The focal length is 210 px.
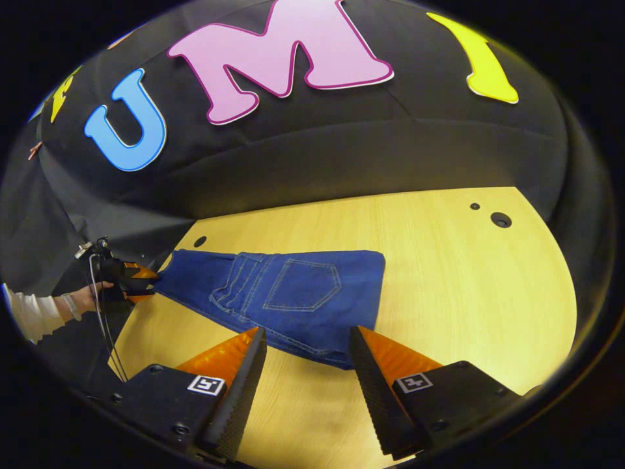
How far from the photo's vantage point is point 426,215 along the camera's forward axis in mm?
424

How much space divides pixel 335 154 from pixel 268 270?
31.9 centimetres

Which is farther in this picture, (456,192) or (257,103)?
(456,192)

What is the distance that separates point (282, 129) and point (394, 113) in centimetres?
22.7

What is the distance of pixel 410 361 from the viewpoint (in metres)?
0.089

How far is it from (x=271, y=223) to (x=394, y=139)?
1.351 feet

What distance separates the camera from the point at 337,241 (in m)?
0.461

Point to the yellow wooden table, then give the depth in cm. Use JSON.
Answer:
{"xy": [469, 293], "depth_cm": 26.6}

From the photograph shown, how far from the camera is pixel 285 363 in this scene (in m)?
0.278

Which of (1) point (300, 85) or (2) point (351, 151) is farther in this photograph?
(2) point (351, 151)

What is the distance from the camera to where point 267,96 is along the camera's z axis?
29.9cm

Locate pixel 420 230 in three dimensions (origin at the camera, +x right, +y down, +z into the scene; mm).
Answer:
(230, -10, 403)

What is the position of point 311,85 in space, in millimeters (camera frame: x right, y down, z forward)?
(3, -295, 276)

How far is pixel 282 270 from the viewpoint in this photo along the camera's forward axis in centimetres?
41.8

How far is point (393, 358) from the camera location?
0.312 ft

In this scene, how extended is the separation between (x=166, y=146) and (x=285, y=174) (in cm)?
33.3

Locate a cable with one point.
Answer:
(99, 304)

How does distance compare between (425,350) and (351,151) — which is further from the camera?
(351,151)

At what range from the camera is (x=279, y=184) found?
1.748ft
